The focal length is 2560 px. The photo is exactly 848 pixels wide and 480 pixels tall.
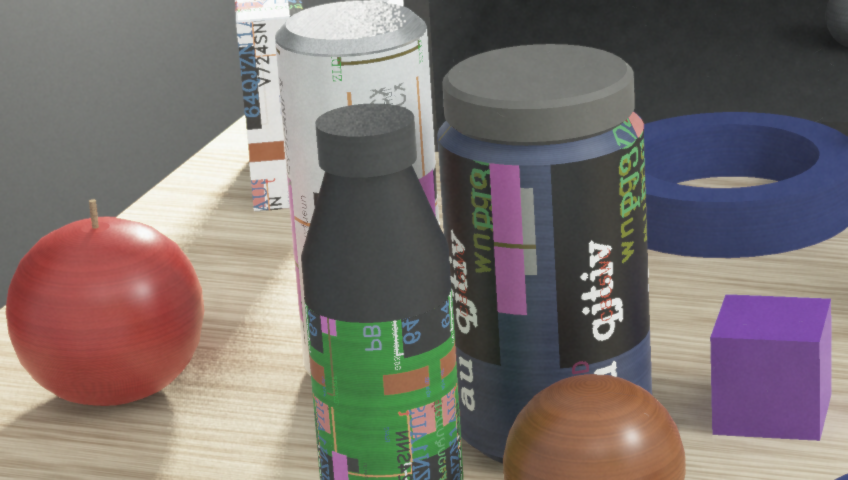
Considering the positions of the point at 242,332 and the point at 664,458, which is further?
the point at 242,332

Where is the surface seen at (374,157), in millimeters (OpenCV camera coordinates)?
(-15, -25, 762)

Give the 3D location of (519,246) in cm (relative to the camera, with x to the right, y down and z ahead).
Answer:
(3.1, 0.2, 82.4)

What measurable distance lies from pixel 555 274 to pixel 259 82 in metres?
0.287

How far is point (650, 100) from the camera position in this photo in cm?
116.9

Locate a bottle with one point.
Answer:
(379,306)

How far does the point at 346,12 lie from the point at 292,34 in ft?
0.091

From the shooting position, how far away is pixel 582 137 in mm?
815

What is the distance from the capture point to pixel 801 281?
99.4 centimetres

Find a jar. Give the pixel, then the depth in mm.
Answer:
(542, 228), 820 mm

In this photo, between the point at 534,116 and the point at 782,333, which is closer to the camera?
the point at 534,116

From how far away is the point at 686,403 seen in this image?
901 millimetres

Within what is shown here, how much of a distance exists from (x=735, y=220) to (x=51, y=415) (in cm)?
28.2

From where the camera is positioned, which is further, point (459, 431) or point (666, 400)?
point (666, 400)

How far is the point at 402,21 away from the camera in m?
0.888

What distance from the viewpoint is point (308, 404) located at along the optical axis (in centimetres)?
91.9

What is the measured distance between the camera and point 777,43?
1235mm

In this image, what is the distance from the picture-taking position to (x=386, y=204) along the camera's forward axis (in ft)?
2.520

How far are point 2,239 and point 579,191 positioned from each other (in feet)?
2.325
